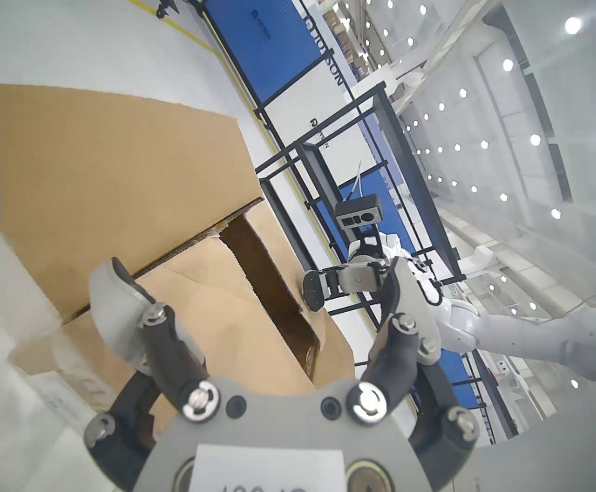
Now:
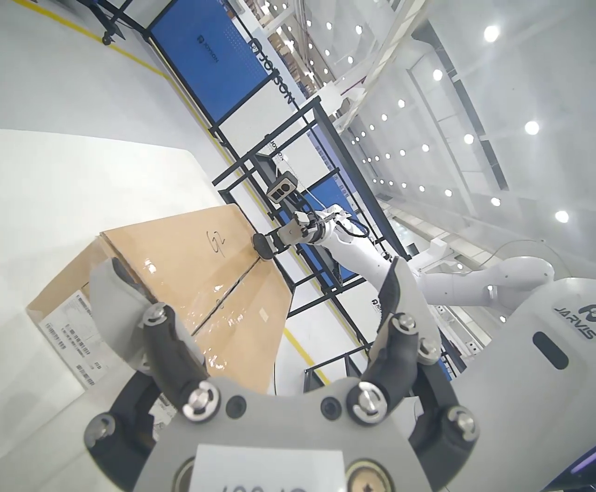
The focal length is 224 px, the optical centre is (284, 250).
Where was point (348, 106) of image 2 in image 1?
[402, 92]
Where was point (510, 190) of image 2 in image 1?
[574, 203]
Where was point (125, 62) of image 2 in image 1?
[176, 37]
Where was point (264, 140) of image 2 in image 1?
[313, 129]
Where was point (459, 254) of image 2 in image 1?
[506, 266]
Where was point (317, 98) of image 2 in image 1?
[382, 83]
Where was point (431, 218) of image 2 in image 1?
[480, 223]
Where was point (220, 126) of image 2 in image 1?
[265, 108]
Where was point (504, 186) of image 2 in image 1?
[568, 197]
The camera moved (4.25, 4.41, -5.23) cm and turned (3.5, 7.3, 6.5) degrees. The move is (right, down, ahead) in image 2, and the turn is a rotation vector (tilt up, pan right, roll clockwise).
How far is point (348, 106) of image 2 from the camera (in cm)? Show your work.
In image 1: (402, 92)
Lens distortion: too large to triangulate
Depth by eye ≈ 533.4 cm
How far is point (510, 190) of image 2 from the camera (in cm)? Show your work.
In image 1: (574, 203)
Lens distortion: too large to triangulate
Depth by eye ≈ 401.1 cm
